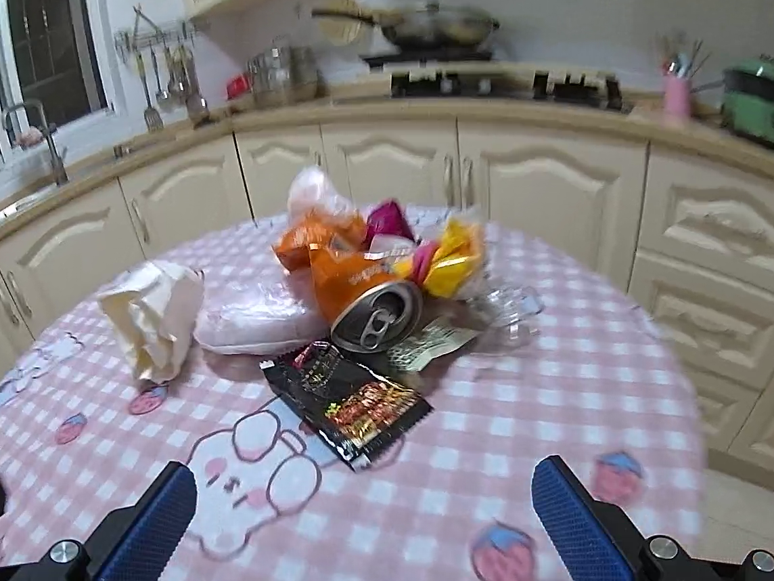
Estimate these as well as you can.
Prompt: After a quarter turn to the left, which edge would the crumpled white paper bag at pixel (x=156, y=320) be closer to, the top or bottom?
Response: Bottom

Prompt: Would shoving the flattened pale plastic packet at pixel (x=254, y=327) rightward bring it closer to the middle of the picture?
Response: Yes

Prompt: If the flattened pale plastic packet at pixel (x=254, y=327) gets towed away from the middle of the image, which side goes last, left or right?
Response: Right

